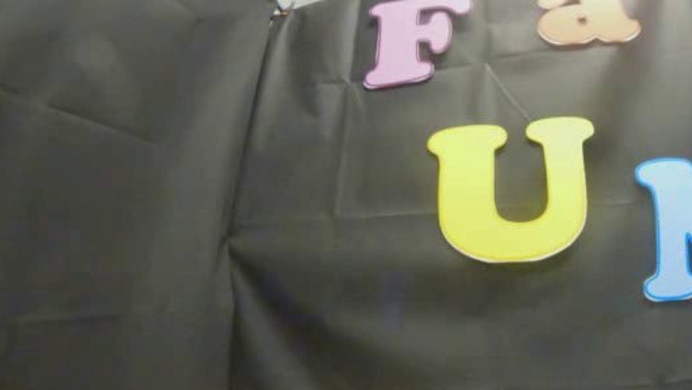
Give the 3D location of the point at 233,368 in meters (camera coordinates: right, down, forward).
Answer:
(-0.303, 0.468, 0.936)

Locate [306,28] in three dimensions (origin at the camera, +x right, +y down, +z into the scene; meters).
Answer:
(-0.160, -0.633, 1.307)

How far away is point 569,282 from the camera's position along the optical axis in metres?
0.68

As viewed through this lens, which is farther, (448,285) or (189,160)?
(189,160)

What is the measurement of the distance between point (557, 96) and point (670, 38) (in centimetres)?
38.1

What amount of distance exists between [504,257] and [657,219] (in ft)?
1.05

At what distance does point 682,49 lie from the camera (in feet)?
2.34

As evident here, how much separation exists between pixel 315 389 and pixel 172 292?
0.41m

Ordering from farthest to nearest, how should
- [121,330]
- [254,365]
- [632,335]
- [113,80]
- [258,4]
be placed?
[258,4] > [254,365] > [113,80] > [121,330] > [632,335]

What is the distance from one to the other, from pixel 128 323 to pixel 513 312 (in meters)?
0.74

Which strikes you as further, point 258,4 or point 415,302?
point 258,4

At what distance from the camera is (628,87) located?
0.75m

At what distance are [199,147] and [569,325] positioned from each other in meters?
0.93

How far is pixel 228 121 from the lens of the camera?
42.63 inches

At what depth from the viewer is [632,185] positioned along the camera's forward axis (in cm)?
67.7

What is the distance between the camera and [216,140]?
1.02 meters

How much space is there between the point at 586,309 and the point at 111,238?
2.999ft

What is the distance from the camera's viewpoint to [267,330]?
925 mm

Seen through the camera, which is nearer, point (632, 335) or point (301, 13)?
point (632, 335)

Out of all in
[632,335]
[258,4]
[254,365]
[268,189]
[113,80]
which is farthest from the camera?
[258,4]

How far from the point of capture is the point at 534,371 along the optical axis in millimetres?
654

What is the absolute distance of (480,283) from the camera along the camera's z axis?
75.4cm

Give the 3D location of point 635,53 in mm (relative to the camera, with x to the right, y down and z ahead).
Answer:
(648, -419, 769)
